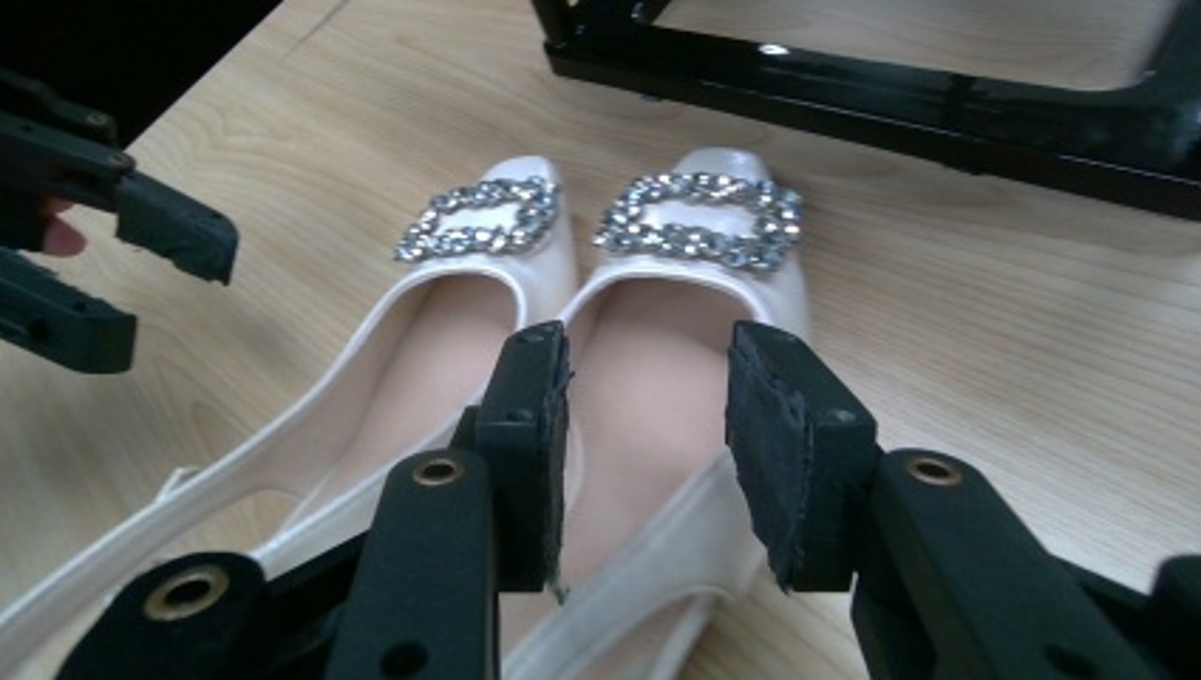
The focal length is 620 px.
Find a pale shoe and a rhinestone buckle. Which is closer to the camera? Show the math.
Pale shoe: at (669, 344), depth ≈ 20.0 cm
Rhinestone buckle: at (757, 250), depth ≈ 17.2 cm
Depths: 17.2 < 20.0
Answer: rhinestone buckle
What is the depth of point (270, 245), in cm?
31.5
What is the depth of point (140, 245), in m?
0.21
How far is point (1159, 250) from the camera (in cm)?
17.1
